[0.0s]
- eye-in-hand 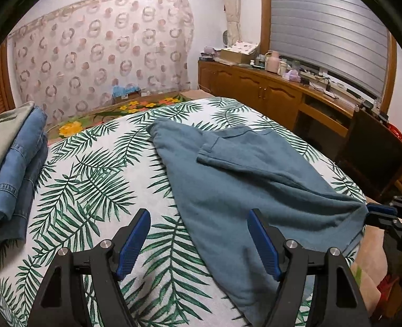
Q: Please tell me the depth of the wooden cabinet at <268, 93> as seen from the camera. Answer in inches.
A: 50.7
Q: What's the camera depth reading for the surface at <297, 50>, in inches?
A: 47.2
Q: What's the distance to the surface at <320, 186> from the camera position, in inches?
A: 7.4
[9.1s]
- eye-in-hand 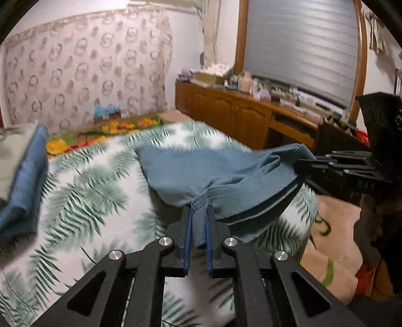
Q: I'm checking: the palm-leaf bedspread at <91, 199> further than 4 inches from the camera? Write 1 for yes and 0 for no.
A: 1
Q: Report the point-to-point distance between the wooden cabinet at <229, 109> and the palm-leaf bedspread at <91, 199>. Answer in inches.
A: 62.4
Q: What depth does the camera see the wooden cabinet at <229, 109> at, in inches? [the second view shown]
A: 63.5
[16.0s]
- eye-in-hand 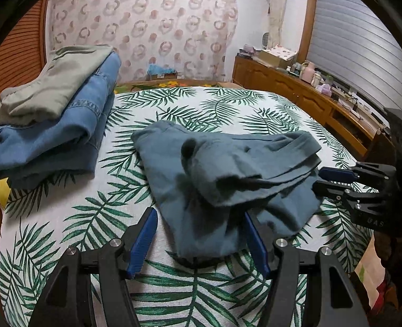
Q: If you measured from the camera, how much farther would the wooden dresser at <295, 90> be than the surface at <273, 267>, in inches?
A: 47.9
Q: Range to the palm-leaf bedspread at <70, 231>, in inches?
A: 4.1
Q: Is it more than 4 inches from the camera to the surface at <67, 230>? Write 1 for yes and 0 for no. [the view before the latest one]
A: 1
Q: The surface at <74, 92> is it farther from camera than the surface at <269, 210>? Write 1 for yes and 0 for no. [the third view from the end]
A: 1
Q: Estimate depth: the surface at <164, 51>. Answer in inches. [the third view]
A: 63.6
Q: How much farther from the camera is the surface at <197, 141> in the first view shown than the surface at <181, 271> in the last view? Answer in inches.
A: 5.4
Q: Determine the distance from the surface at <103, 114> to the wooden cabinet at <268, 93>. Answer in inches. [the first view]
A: 55.0
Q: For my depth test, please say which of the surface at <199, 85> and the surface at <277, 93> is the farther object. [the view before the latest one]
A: surface at <199, 85>
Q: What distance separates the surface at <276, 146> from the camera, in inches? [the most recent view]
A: 7.3
